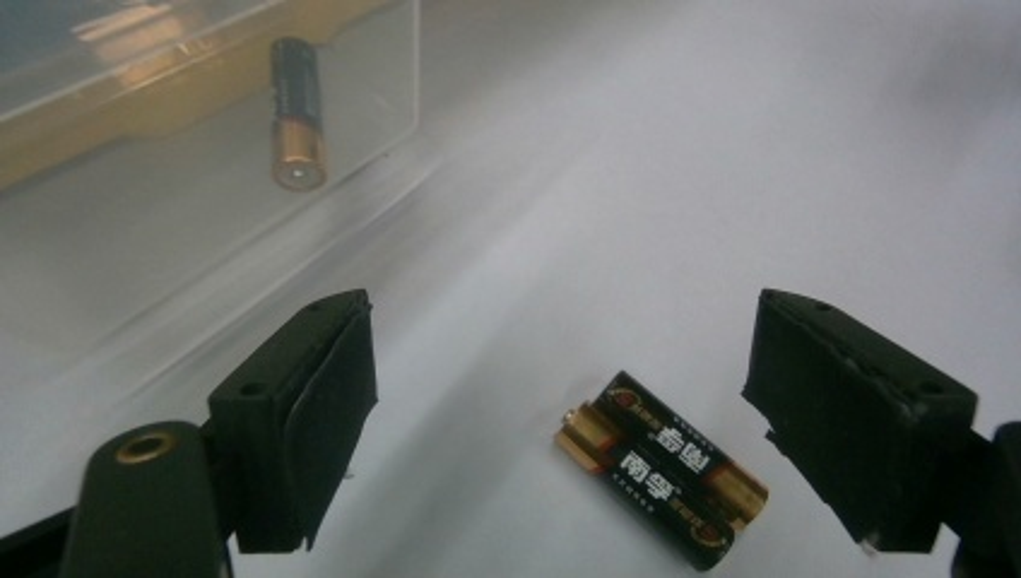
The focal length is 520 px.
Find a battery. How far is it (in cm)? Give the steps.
Location: (299, 150)
Edge pixels: (276, 114), (322, 113)
Size in pixels = √((322 - 276)² + (114 - 113)²) = 46 px
True size ≈ 1.2 cm
Distance from the camera = focal length · true size / size in pixels = 520 · 1.2 / 46 = 13.6 cm
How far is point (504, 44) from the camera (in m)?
0.227
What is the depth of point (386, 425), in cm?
14.4
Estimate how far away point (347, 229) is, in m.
0.172
